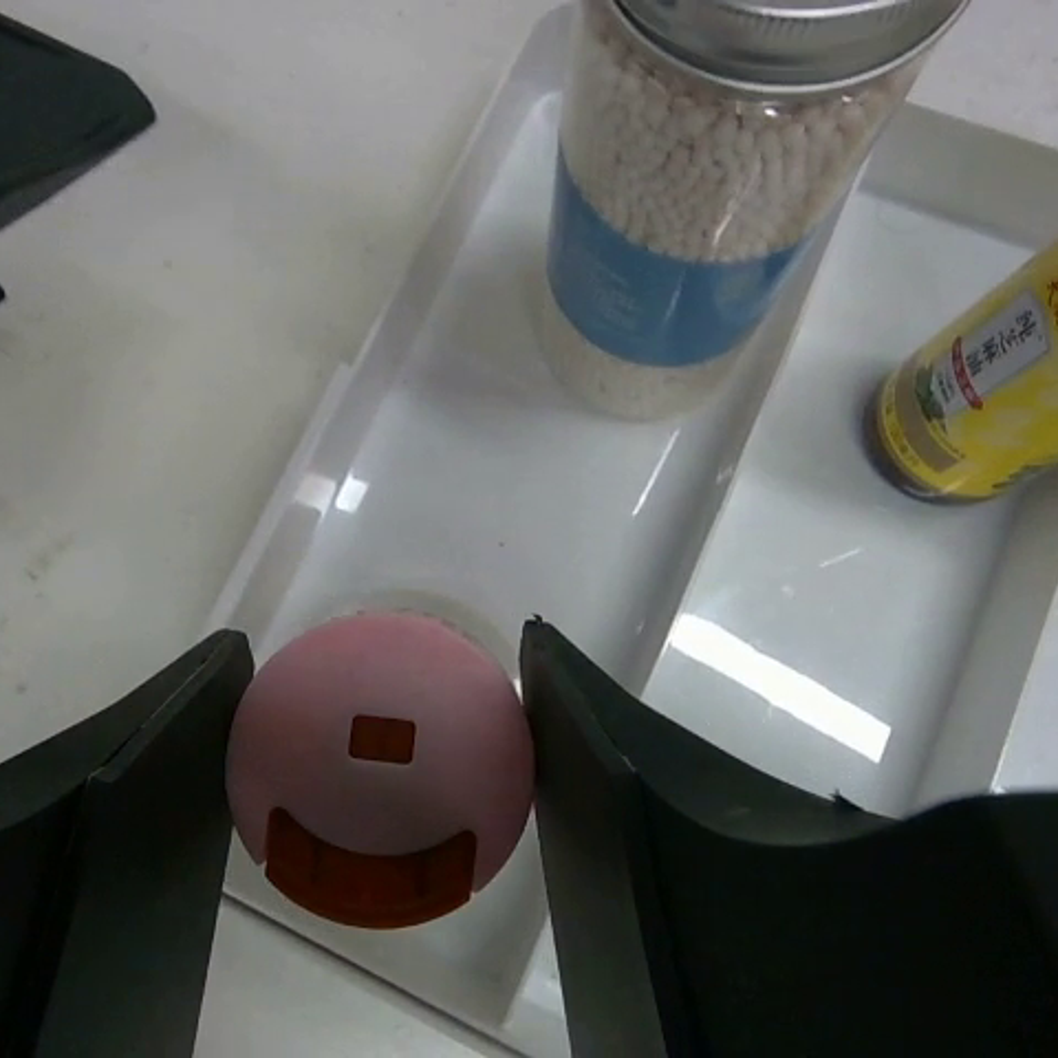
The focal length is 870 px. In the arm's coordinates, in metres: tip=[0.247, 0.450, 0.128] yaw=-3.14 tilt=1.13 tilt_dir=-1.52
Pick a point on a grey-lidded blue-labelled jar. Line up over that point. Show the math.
Grey-lidded blue-labelled jar: pixel (737, 201)
Spot straight below the gripper: (384, 649)
Gap right in the image ≈ 0.065 m
Gap up in the image ≈ 0.076 m
Image right, in the arm's axes = (cos(yaw), sin(yaw)) = (cos(-3.14), sin(-3.14)) = (-1.000, -0.002)
Image up, in the arm's axes = (-sin(yaw), cos(yaw)) = (0.002, -1.000)
Move = gap right × image right + gap up × image up = 0.065 × (-1.000, -0.002) + 0.076 × (0.002, -1.000) = (-0.065, -0.076) m
Goal = tip + move = (0.247, 0.450) + (-0.065, -0.076) = (0.182, 0.374) m
Distance to move = √((-0.065)² + (-0.076)²) = 0.100 m
Lined up before moving (within 0.02 m)? 0.100 ≥ 0.02, so no
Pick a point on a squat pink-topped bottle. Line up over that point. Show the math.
Squat pink-topped bottle: pixel (380, 759)
Spot straight below the gripper: (384, 649)
Gap right in the image ≈ 0.003 m
Gap up in the image ≈ -0.019 m
Image right, in the arm's axes = (cos(yaw), sin(yaw)) = (cos(-3.14), sin(-3.14)) = (-1.000, -0.002)
Image up, in the arm's axes = (-sin(yaw), cos(yaw)) = (0.002, -1.000)
Move = gap right × image right + gap up × image up = 0.003 × (-1.000, -0.002) + (-0.019) × (0.002, -1.000) = (-0.003, 0.019) m
Goal = tip + move = (0.247, 0.450) + (-0.003, 0.019) = (0.244, 0.469) m
Distance to move = √((-0.003)² + 0.019²) = 0.019 m
Lined up before moving (within 0.02 m)? 0.019 < 0.02, so yes
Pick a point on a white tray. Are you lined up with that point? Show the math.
White tray: pixel (366, 419)
Spot straight below the gripper: (384, 649)
Gap right in the image ≈ -0.019 m
Gap up in the image ≈ 0.081 m
Image right, in the arm's axes = (cos(yaw), sin(yaw)) = (cos(-3.14), sin(-3.14)) = (-1.000, -0.002)
Image up, in the arm's axes = (-sin(yaw), cos(yaw)) = (0.002, -1.000)
Move = gap right × image right + gap up × image up = -0.019 × (-1.000, -0.002) + 0.081 × (0.002, -1.000) = (0.019, -0.081) m
Goal = tip + move = (0.247, 0.450) + (0.019, -0.081) = (0.266, 0.369) m
Distance to move = √(0.019² + (-0.081)²) = 0.083 m
Lined up (within 0.02 m)? 0.083 ≥ 0.02, so no
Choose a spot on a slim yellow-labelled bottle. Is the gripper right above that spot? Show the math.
Slim yellow-labelled bottle: pixel (1008, 362)
Spot straight below the gripper: (384, 649)
Gap right in the image ≈ 0.131 m
Gap up in the image ≈ 0.062 m
Image right, in the arm's axes = (cos(yaw), sin(yaw)) = (cos(-3.14), sin(-3.14)) = (-1.000, -0.002)
Image up, in the arm's axes = (-sin(yaw), cos(yaw)) = (0.002, -1.000)
Move = gap right × image right + gap up × image up = 0.131 × (-1.000, -0.002) + 0.062 × (0.002, -1.000) = (-0.131, -0.062) m
Goal = tip + move = (0.247, 0.450) + (-0.131, -0.062) = (0.116, 0.388) m
Distance to move = √((-0.131)² + (-0.062)²) = 0.145 m
Lined up (within 0.02 m)? 0.145 ≥ 0.02, so no
